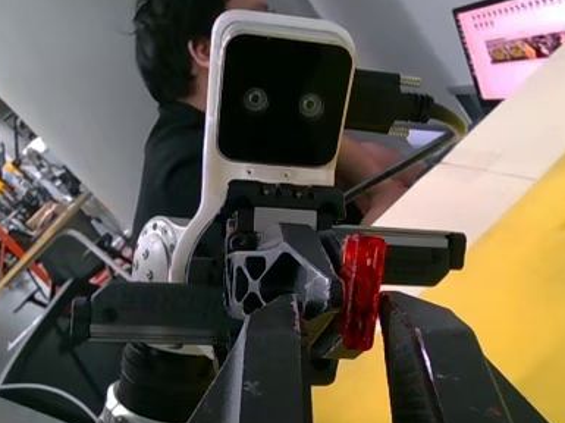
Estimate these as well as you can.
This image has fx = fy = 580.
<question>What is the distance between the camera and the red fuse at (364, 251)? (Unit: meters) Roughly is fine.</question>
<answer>0.10 meters</answer>
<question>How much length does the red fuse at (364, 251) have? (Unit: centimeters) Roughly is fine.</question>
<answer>2 centimeters</answer>
